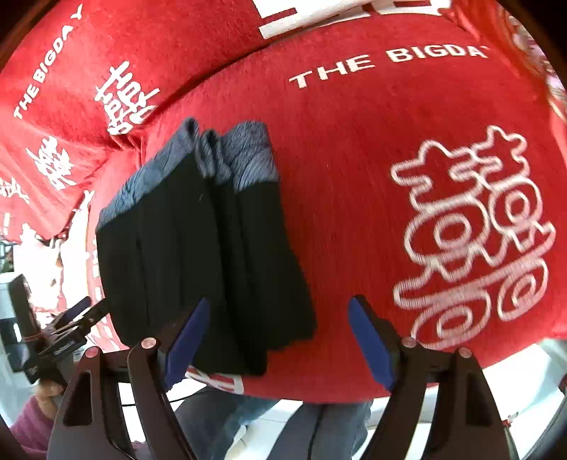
From the lens, the spot at (312, 132) is about 18.4 centimetres away.
In this image, the depth of the spot at (201, 407) is roughly 33.7 centimetres.
From the viewpoint of this photo, the spot at (168, 284) is 15.4 centimetres away.
